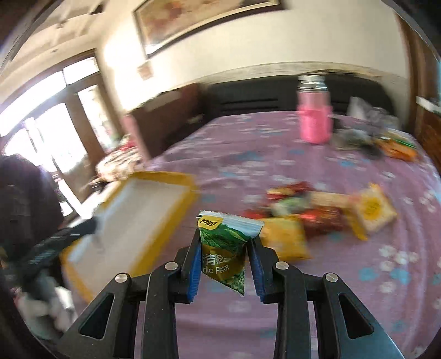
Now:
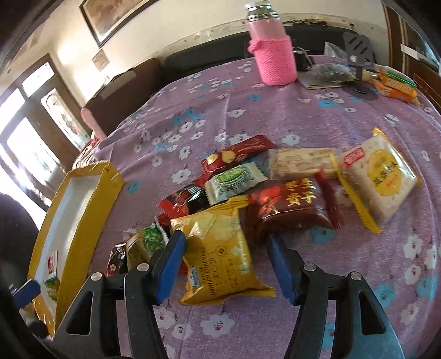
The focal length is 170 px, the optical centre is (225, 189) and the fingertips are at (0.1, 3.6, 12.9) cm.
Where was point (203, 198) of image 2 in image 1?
[273, 213]
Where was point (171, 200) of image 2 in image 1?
[249, 212]
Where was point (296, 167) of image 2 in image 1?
[325, 203]
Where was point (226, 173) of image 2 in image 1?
[287, 201]
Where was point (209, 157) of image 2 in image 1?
[272, 190]
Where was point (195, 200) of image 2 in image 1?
[268, 213]
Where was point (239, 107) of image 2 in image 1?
[289, 158]
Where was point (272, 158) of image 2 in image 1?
[312, 196]
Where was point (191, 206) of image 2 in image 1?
[266, 216]
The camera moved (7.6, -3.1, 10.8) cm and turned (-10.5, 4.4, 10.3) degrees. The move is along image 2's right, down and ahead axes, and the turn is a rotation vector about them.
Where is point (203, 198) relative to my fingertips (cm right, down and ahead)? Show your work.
In image 1: (273, 213)
Lens distortion: small
Corrected for the turn = (273, 213) rotated by (10.5, -4.4, -10.3) degrees = (260, 174)
Disparity in x = 260 − 203 = 57 px
Pixels from centre = 260 − 225 = 35 px
Depth = (focal length × move right − pixels from centre × move ahead) ÷ disparity = (170 × 7.6 − 35 × 10.8) ÷ 57 = (1292 − 378) ÷ 57 = 914 ÷ 57 = 16.0 cm
Right of the camera = (x − centre x) × depth ÷ focal length = (203 − 225) × 16.0 ÷ 170 = -2.1 cm
Down from the camera = (y − centre y) × depth ÷ focal length = (198 − 189) × 16.0 ÷ 170 = 0.8 cm
Offset = (right, down, depth) − fingertips = (-2.1, 0.8, 16.0) − (0.1, 3.6, 12.9) = (-2.2, -2.8, 3.1) cm
Is that point where the fingertips would close? no
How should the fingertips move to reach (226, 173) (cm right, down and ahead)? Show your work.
In image 1: (287, 201)
Lens distortion: too large to triangulate
Estimated depth ≈ 16.0 cm
Right of the camera = (x − centre x) × depth ÷ focal length = (226 − 225) × 16.0 ÷ 170 = 0.1 cm
Down from the camera = (y − centre y) × depth ÷ focal length = (173 − 189) × 16.0 ÷ 170 = -1.5 cm
Offset = (right, down, depth) − fingertips = (0.1, -1.5, 16.0) − (0.1, 3.6, 12.9) = (0.0, -5.1, 3.1) cm
Is that point where the fingertips would close? no
